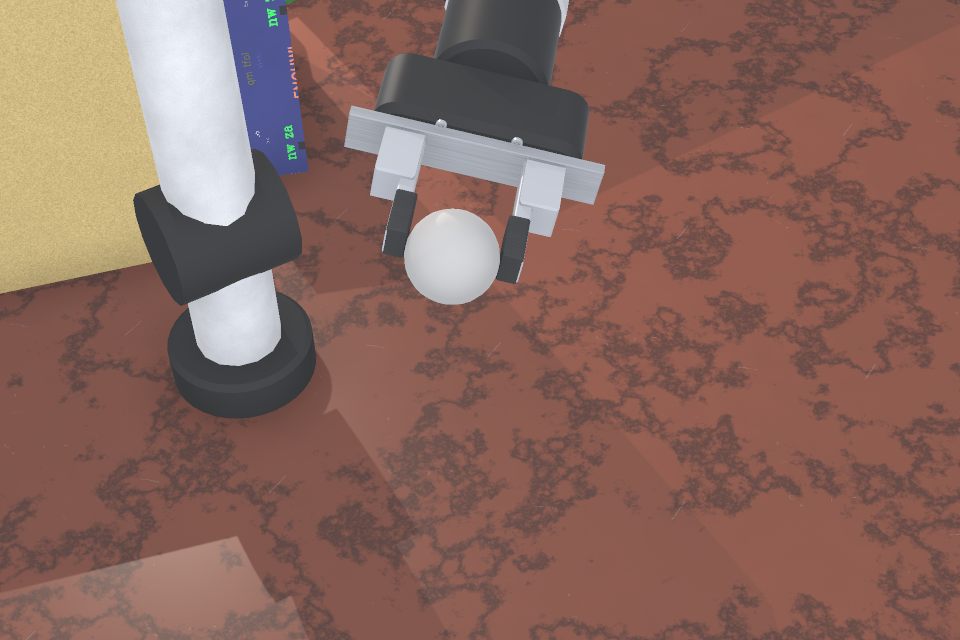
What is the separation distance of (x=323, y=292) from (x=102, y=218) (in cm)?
17.1

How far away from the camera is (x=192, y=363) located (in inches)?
42.21

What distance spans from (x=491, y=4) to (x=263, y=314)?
39.2cm

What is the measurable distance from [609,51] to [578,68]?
36 millimetres

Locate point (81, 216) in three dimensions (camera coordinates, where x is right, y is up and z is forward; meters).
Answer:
(-0.291, 0.076, 1.143)

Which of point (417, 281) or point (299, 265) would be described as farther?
point (299, 265)

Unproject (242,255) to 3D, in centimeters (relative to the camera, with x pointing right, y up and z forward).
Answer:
(-15.0, 4.1, 99.0)

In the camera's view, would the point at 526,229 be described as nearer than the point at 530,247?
Yes

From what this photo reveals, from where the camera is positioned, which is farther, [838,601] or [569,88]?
[569,88]

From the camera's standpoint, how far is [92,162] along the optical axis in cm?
111.1

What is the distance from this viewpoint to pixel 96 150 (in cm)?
110.5

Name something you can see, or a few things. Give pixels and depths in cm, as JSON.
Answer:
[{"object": "ball", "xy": [452, 256], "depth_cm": 62.8}]

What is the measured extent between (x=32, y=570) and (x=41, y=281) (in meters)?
0.262

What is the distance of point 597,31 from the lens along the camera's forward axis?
1.381 meters

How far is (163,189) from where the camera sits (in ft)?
3.198

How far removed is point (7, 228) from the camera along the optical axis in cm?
113.2

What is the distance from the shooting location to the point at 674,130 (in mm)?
1285

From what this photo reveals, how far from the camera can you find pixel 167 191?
0.969m
